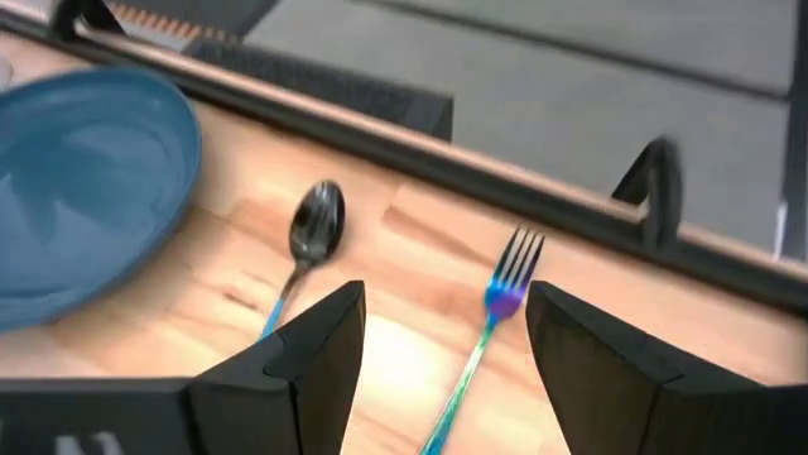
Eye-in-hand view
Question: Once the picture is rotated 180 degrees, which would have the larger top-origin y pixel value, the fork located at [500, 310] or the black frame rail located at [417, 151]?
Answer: the black frame rail

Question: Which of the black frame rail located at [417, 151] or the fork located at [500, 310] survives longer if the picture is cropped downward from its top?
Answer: the fork

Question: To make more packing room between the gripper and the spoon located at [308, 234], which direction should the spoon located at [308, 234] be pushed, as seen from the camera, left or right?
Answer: left

